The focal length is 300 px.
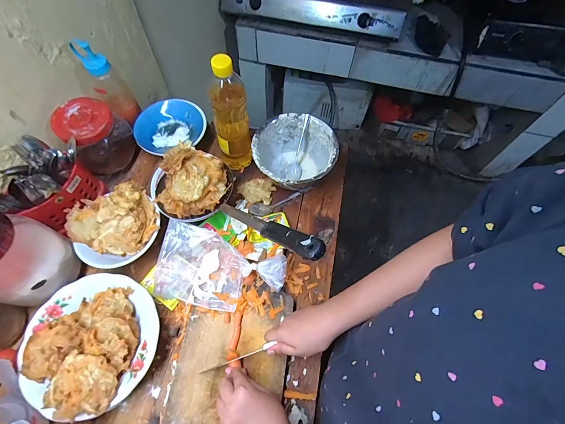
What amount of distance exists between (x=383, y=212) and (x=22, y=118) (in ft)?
4.597

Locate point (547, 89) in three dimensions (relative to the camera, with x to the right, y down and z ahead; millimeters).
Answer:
(1050, -487, 1177)

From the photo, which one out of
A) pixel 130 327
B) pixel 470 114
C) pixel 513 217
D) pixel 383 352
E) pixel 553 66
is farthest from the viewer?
pixel 470 114

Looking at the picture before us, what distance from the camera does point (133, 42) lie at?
74.9 centimetres

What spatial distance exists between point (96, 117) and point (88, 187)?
13.7cm

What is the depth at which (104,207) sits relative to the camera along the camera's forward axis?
0.564 metres

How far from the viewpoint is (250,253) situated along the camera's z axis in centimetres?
56.1

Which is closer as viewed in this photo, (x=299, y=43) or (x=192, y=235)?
(x=192, y=235)

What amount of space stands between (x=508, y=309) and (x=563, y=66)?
1.407 m

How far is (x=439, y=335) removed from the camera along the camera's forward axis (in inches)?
9.56

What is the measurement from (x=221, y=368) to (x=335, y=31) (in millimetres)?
1205

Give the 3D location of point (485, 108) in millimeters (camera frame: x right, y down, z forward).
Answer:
(1032, -526, 1510)

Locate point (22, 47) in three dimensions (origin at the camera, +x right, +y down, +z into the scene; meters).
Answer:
(-0.436, -0.275, 0.497)

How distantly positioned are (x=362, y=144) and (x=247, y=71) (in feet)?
2.531

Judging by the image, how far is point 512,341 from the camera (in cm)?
20.2

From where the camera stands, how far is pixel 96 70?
1.888 ft

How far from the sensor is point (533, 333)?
0.195 metres

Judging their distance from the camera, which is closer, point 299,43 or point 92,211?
point 92,211

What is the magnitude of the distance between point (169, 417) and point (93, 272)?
0.276 metres

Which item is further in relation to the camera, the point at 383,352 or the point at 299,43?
the point at 299,43

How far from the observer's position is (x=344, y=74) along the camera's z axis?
127.0cm

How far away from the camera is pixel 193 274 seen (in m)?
0.559

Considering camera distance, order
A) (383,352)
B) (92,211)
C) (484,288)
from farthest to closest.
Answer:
1. (92,211)
2. (383,352)
3. (484,288)
